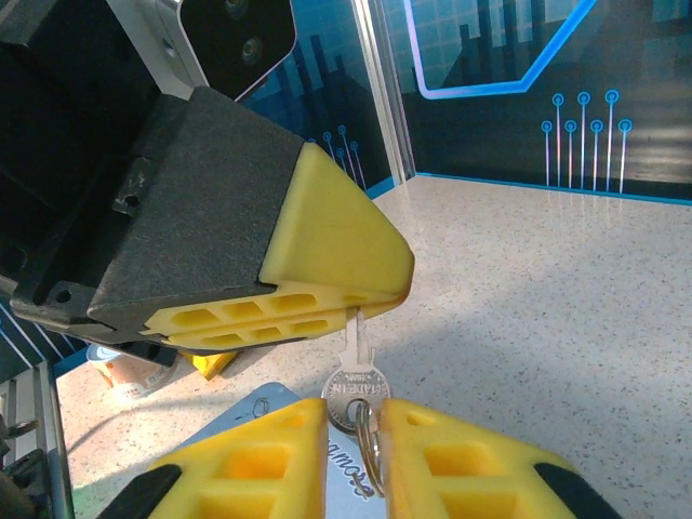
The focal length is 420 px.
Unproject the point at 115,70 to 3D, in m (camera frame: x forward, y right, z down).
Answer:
(0.098, -0.054, -0.045)

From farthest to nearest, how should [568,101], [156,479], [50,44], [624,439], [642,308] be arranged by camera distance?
1. [568,101]
2. [642,308]
3. [624,439]
4. [50,44]
5. [156,479]

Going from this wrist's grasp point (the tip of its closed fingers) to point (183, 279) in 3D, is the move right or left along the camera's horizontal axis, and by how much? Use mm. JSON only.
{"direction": "left", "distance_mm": 34}

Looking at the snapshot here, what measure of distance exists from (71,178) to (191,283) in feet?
0.134

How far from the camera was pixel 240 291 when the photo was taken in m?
0.085

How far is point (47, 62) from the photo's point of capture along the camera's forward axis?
8.1 cm

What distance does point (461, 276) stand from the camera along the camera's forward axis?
1.690 ft

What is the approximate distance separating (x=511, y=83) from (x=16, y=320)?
0.807 meters

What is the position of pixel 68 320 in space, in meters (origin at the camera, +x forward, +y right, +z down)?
(0.089, -0.059, 0.012)

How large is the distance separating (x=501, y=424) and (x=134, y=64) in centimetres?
33.1

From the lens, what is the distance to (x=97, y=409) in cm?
47.8

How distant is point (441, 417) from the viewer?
7.9cm

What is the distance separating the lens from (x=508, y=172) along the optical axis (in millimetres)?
743

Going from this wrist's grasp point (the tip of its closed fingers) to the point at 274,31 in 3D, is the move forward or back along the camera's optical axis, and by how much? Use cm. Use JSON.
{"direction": "forward", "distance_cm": 5.4}

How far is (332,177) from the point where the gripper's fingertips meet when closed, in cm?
5.4

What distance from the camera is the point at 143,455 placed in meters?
0.398

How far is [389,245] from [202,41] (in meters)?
0.086

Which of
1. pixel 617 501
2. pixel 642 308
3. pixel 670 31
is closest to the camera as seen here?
pixel 617 501

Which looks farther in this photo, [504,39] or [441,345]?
[504,39]

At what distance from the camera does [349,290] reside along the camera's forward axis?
0.308ft

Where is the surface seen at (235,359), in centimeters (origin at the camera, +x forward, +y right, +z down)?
(49.1, -13.0, 11.1)

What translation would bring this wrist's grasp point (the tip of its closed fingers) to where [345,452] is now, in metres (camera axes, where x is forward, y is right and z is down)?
(0.160, -0.003, 0.078)

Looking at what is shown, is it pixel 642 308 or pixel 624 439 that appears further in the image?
pixel 642 308

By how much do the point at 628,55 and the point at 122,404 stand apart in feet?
2.428

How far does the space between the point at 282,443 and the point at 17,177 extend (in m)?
0.073

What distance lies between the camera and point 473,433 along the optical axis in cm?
7.3

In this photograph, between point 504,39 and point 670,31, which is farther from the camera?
point 504,39
